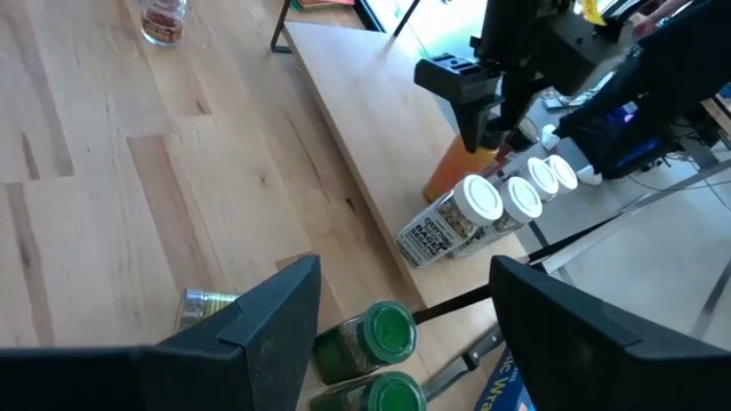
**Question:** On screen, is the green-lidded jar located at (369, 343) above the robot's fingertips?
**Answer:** No.

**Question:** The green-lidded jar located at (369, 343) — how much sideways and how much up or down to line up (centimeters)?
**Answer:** Shift it 1.2cm to the left and 11.9cm down.

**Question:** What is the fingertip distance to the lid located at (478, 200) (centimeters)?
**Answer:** My estimate: 21.8cm.

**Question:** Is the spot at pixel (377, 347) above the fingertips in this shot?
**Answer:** No.

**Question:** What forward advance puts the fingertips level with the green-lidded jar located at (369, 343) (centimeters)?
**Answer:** I'd say 10.7cm.

